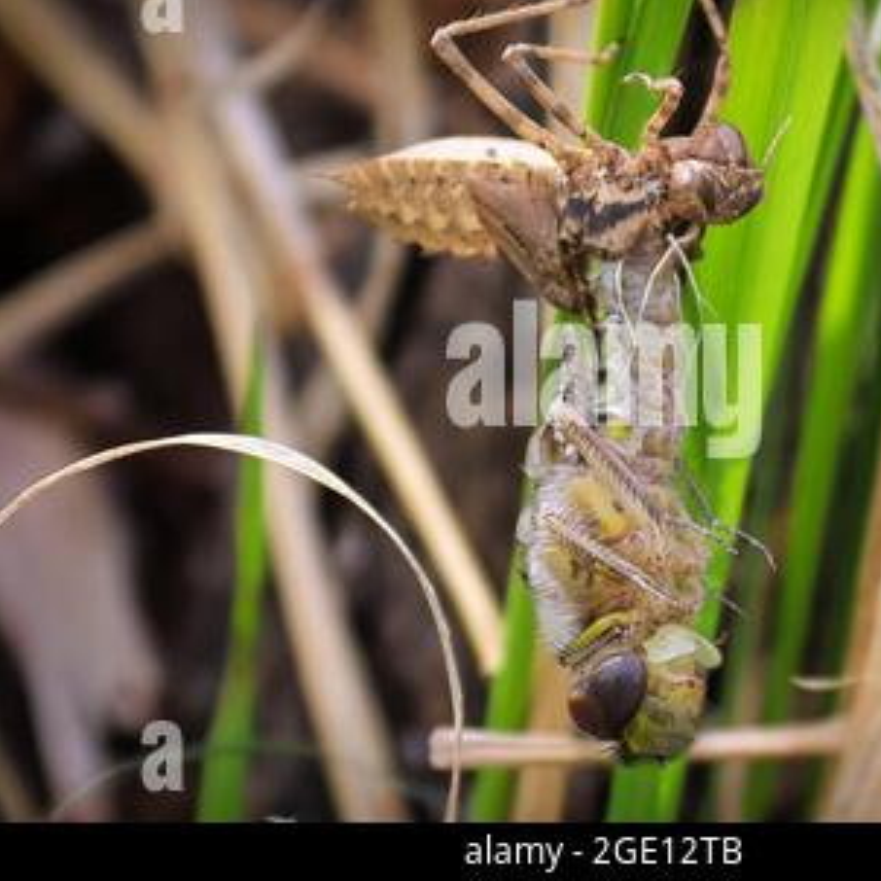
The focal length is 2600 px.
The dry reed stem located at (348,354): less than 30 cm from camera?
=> yes
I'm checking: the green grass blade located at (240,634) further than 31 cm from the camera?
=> no
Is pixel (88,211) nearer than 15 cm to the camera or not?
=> no
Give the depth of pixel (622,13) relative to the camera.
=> 13.9 cm
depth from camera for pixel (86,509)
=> 23.3 cm
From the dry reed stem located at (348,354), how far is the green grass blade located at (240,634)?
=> 3.8 cm
